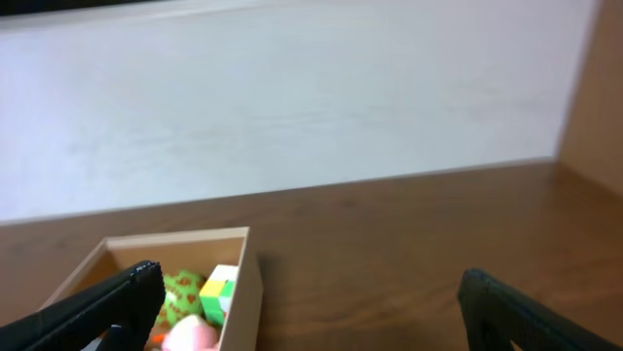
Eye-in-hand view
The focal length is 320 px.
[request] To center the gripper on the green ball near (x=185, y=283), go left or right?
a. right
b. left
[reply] b
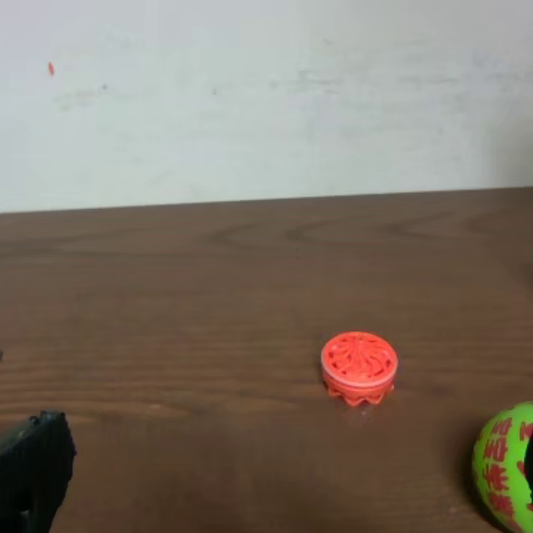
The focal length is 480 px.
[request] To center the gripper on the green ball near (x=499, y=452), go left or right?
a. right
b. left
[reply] a
